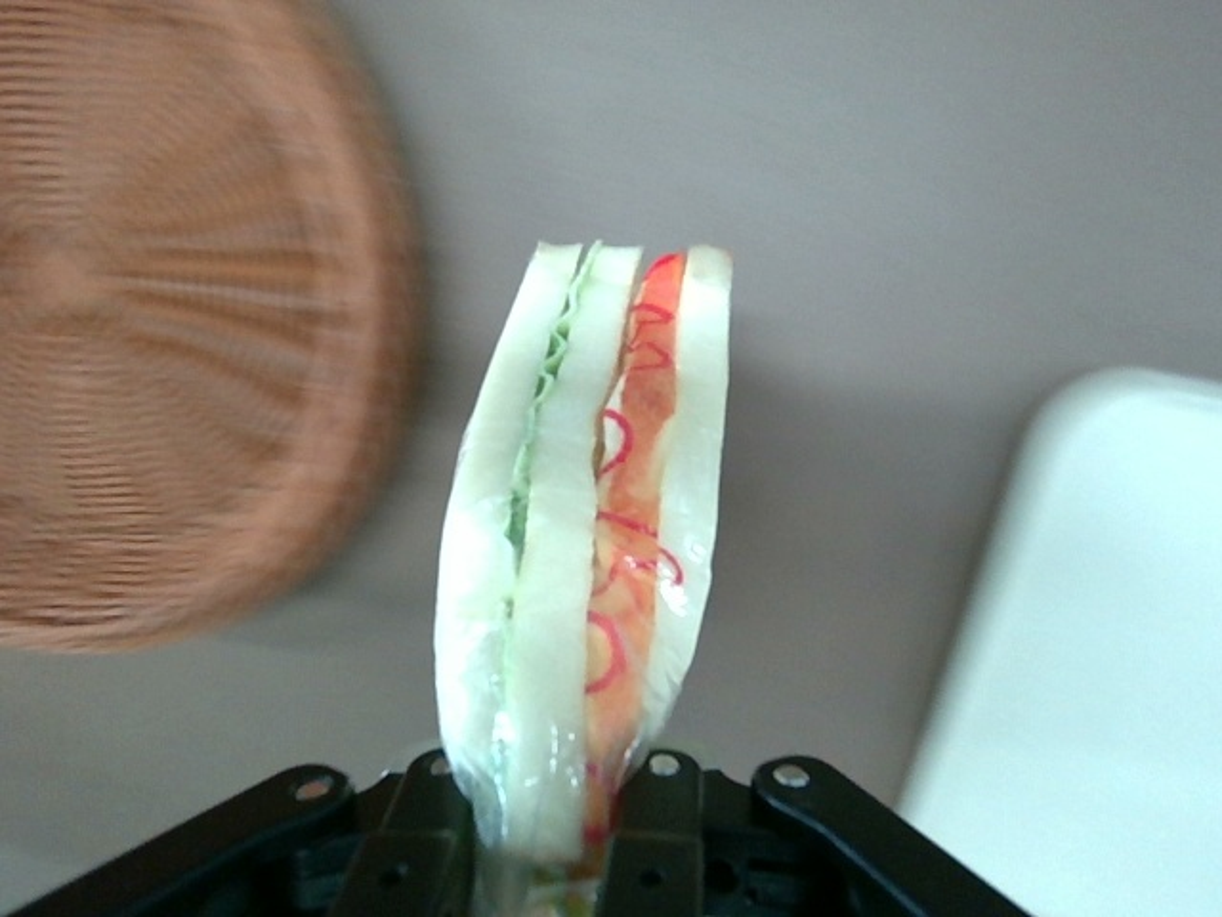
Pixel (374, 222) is 51 millimetres above the table.
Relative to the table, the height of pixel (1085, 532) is 0 millimetres.
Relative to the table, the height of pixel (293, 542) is 54 millimetres.
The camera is 289 millimetres above the table.
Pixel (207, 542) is 23 millimetres above the table.
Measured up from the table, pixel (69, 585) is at 37 millimetres.
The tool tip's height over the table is 149 millimetres.
